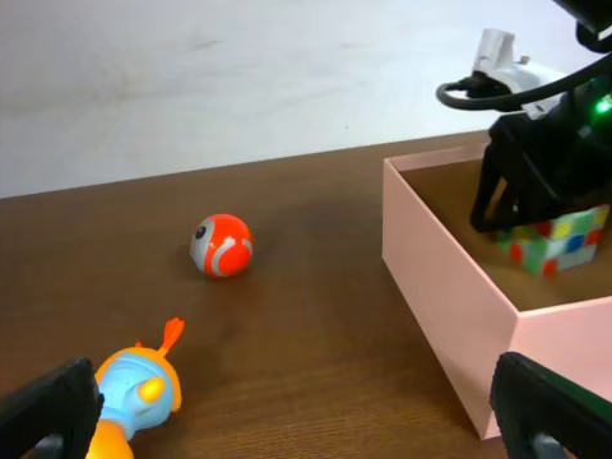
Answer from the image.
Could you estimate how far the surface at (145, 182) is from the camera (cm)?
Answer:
60.6 cm
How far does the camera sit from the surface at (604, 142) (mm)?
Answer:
233 mm
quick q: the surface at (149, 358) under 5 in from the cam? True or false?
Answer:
false
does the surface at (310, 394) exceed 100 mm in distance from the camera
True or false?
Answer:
true
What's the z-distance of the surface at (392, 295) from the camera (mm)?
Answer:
359 mm
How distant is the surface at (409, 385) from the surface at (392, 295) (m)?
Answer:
0.092 m
